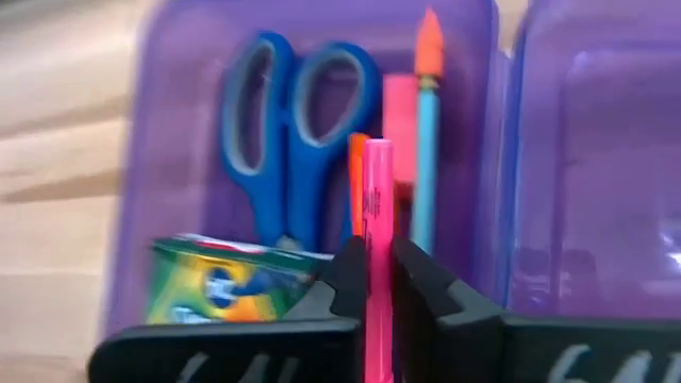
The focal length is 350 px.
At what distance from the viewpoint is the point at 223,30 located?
179mm

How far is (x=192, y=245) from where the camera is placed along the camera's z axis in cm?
15.1

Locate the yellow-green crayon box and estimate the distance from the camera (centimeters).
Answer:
(225, 286), 14.1 centimeters

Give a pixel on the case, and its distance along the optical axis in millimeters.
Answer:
[320, 44], 163 millimeters

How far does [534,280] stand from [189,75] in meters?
0.190

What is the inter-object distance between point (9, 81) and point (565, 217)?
33.3 cm

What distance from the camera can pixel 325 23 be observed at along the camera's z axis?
0.162 meters

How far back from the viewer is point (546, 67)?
0.130m

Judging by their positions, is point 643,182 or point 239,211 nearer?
point 643,182

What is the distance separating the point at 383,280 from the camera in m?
0.090

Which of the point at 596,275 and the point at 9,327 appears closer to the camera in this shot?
the point at 596,275

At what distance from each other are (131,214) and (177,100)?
0.221 feet

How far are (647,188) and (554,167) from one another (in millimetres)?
31

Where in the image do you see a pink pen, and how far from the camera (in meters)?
(378, 202), 0.099 meters

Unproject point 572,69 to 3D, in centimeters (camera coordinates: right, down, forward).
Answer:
(8.5, -4.5, 12.7)

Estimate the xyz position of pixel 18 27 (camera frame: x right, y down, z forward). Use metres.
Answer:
(-0.222, -0.110, 0.230)

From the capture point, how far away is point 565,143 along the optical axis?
126 millimetres

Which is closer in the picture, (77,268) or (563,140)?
(563,140)

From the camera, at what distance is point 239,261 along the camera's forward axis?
141mm

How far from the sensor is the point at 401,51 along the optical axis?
153 millimetres
